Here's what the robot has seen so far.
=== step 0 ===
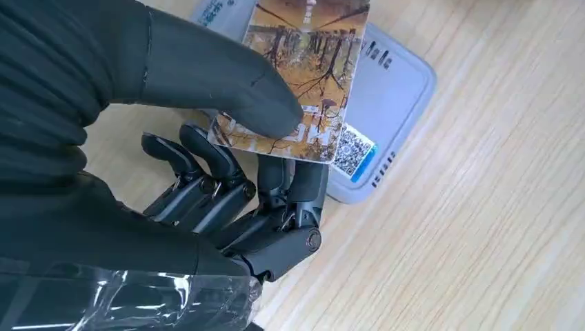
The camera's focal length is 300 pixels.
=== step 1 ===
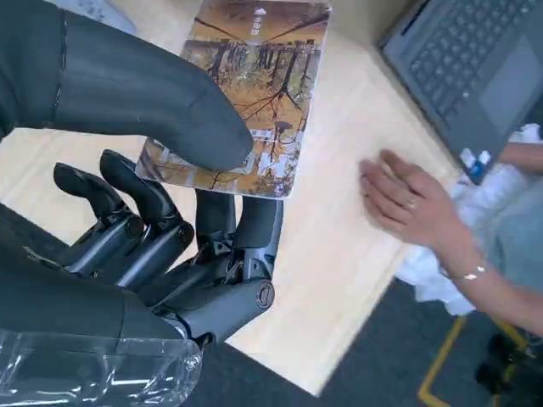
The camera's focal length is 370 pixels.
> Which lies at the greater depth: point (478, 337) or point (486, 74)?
point (478, 337)
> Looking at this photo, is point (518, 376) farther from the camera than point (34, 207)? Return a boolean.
true
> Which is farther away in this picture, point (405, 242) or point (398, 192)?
point (405, 242)
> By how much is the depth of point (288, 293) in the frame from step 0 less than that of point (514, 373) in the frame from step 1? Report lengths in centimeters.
187.8 cm
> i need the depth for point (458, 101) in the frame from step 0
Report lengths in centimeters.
about 17.6 cm
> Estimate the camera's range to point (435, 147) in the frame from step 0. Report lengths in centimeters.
about 17.4 cm
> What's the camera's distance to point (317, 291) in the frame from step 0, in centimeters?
about 16.7 cm
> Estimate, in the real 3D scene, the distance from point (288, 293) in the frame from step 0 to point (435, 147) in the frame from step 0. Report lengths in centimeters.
about 11.9 cm
